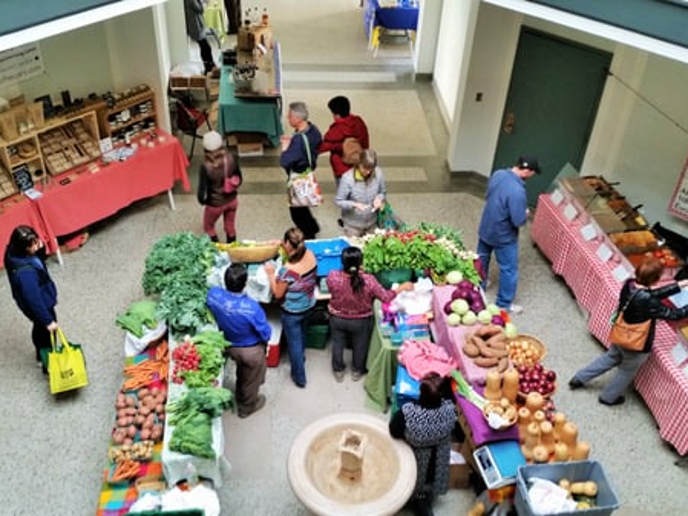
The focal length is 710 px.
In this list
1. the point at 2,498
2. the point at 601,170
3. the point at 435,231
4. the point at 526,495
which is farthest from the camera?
the point at 601,170

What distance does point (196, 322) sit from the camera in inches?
259

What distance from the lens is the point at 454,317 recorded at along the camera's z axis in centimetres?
649

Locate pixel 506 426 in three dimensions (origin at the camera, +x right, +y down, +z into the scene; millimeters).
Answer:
(1285, 1334, 5591)

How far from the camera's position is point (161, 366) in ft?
21.7

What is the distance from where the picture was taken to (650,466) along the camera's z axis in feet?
22.0

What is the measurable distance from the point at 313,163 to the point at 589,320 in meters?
3.67

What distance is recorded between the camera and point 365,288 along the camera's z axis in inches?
265

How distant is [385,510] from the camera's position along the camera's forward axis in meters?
4.93

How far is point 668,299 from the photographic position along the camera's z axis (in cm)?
707

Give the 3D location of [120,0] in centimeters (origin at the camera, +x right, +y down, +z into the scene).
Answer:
(-223, -257, 707)

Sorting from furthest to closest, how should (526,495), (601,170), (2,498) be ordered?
(601,170) > (2,498) > (526,495)

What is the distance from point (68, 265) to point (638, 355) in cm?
661

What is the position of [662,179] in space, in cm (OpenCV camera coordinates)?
(381, -93, 843)

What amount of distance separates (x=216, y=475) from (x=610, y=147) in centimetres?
635

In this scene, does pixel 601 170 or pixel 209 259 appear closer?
pixel 209 259

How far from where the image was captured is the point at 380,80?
554 inches

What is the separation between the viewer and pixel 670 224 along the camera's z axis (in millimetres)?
8487

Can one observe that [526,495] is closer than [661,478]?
Yes

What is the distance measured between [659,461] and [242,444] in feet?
13.0

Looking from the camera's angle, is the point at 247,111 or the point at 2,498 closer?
the point at 2,498

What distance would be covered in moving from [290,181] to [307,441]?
3.92 m

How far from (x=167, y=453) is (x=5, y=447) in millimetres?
2169
